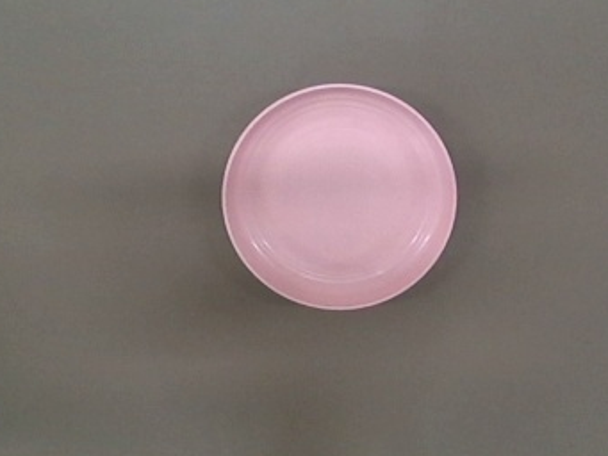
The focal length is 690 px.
The pink plate located at (x=339, y=195) has a depth from the camera of 604 millimeters.
The scene depth at point (x=355, y=364) is 656 millimeters.
The distance between the camera and point (x=487, y=435) comes out to 676 millimeters.
The range from the camera to point (x=393, y=65) is 571 millimeters.
From the viewpoint of this photo, point (x=243, y=122) is 589 millimeters away.
Taking depth into account, point (x=243, y=122) and the pink plate located at (x=339, y=195) are 104 millimeters apart.
The z-distance from the camera to point (x=34, y=43) is 572 millimeters.
